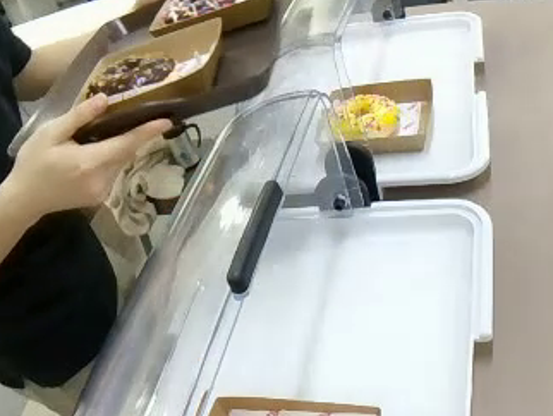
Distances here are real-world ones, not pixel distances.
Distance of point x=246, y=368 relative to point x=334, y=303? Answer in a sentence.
A string stretched from point x=334, y=303 to point x=246, y=368 would measure 10.1 cm.
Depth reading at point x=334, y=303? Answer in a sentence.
The range from the camera to point x=334, y=303 is 55.6 cm.
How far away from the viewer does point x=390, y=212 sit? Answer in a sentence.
From the lens, point x=390, y=212 is about 63.3 cm away.
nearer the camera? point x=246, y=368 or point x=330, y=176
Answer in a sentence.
Between point x=330, y=176 and point x=246, y=368, the nearer to the camera turns out to be point x=246, y=368.
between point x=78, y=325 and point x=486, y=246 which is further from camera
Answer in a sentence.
When point x=78, y=325 and point x=486, y=246 are compared by camera distance, the farther is point x=78, y=325.
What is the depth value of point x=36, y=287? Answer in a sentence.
The distance between the lens and point x=36, y=287 is 62.9 cm.
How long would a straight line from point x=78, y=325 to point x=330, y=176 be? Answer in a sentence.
Going straight from point x=78, y=325 to point x=330, y=176 covers 32.7 cm.
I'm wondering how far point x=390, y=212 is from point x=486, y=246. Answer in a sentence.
The distance separating point x=486, y=246 and point x=390, y=212 is roughly 10.7 cm.
